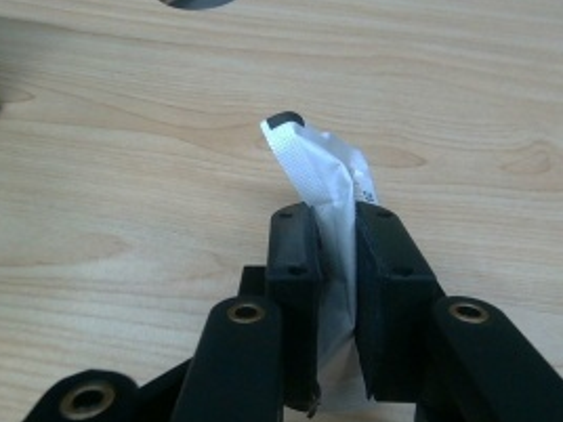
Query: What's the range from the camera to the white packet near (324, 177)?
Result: 10.9 cm
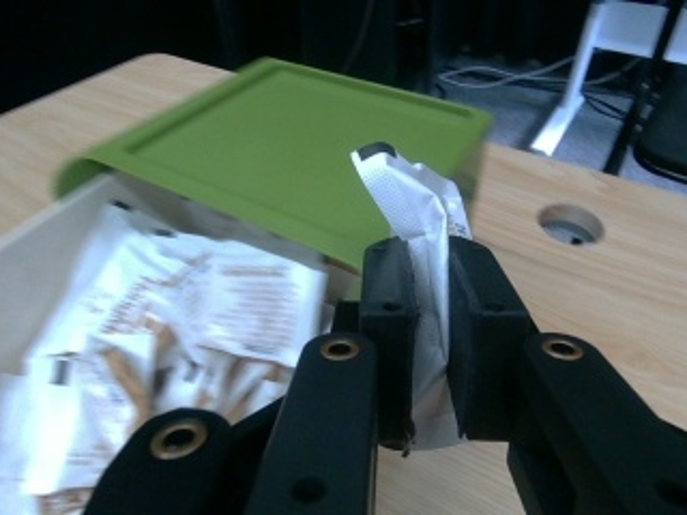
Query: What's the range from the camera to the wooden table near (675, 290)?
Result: 29.8 cm
